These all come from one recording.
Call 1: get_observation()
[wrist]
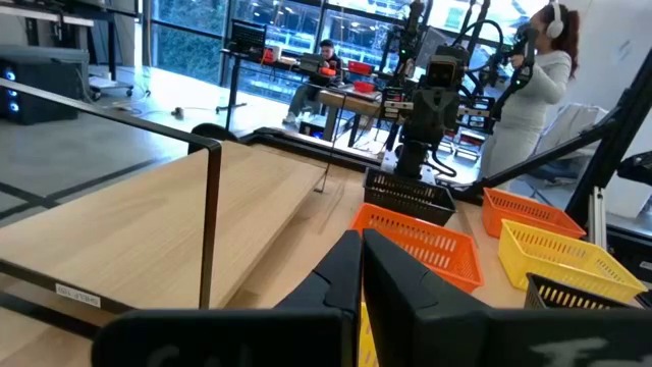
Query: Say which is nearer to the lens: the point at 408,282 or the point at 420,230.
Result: the point at 408,282
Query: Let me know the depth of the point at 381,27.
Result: 3974 mm
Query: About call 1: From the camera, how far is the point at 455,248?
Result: 423 mm
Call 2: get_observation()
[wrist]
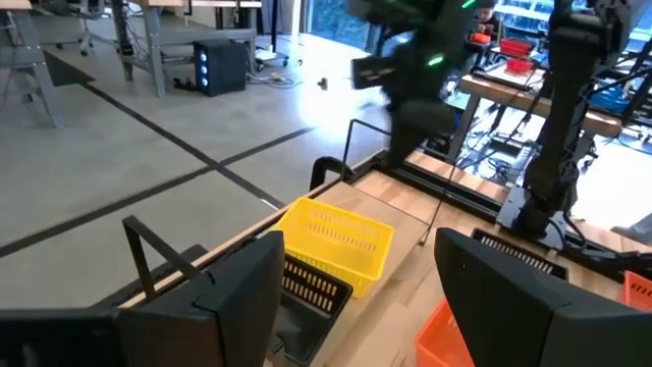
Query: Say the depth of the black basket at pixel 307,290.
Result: 414 mm
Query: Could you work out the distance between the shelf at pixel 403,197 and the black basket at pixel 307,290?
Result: 395 mm
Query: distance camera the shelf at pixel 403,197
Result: 742 mm
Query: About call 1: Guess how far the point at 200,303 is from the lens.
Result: 218 mm
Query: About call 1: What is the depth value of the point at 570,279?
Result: 424 mm
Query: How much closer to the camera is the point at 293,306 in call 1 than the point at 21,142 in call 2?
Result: 2227 mm
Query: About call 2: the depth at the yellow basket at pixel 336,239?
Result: 506 mm
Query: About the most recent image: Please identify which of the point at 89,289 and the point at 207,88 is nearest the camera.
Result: the point at 89,289
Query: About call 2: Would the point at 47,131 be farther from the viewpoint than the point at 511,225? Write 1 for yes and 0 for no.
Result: 1
